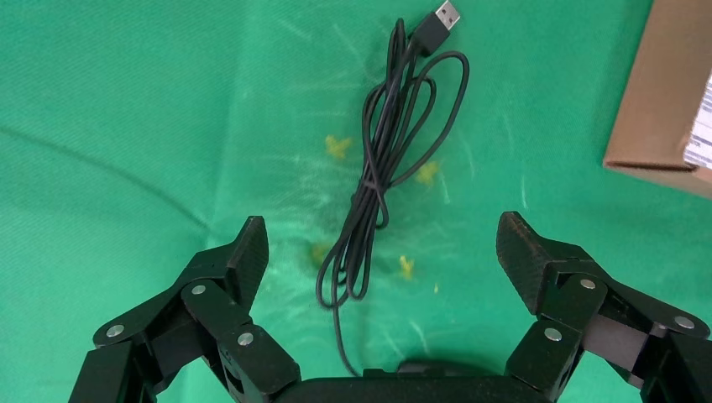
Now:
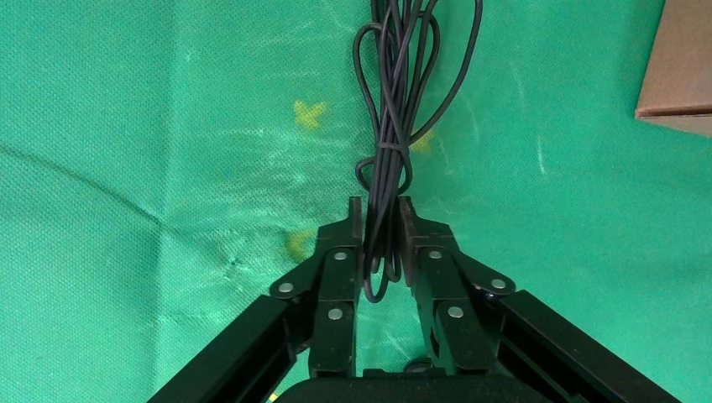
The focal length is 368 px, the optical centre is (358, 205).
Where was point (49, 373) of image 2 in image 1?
hidden
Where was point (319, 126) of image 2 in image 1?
[345, 157]
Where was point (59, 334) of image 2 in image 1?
hidden
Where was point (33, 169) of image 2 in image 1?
[111, 178]
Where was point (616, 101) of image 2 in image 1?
[588, 151]
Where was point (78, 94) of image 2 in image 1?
[154, 120]
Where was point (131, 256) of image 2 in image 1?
[181, 255]
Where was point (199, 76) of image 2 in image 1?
[252, 111]
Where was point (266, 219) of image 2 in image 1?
[295, 231]
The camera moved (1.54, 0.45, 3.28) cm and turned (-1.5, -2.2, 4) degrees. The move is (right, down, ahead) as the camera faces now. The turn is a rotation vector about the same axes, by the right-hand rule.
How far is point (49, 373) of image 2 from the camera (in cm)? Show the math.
Match in image 1: hidden, so can't triangulate
Depth by eye: about 15.0 cm
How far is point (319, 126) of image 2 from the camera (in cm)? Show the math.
Match in image 1: (345, 157)
Lens distortion: small
With the camera's turn undone = (345, 157) rotated by (1.5, 2.2, -4) degrees = (355, 148)
Shift in x = 355 - 319 = 36 px
Pixels from centre = 355 - 358 = -3 px
Depth = (focal length * move right - pixels from centre * move ahead) / shift = (368 * 1.54 - (-3) * 3.28) / 36 = (566.72 - (-9.84)) / 36 = 576.56 / 36 = 16.0 cm
